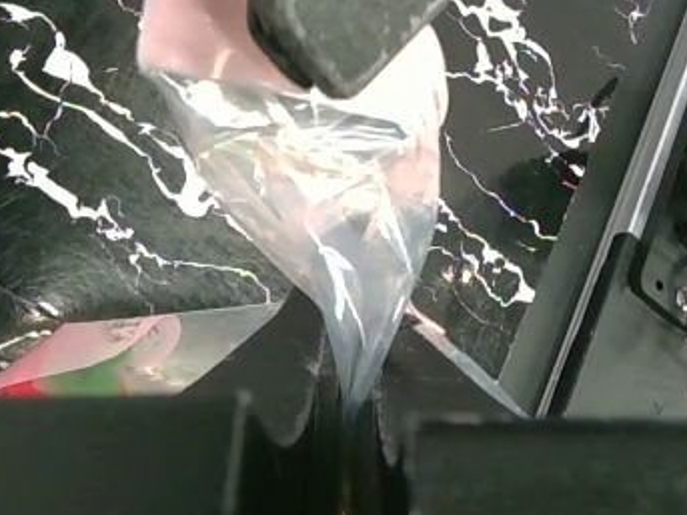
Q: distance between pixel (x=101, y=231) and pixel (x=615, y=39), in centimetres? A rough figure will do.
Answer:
I'd say 34 centimetres.
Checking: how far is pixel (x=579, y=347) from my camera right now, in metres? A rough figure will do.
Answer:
It's roughly 0.43 metres from the lens.
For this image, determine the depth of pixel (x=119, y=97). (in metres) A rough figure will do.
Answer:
Pixel (x=119, y=97) sits about 0.33 metres away.
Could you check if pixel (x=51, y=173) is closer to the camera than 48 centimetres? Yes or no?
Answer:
yes
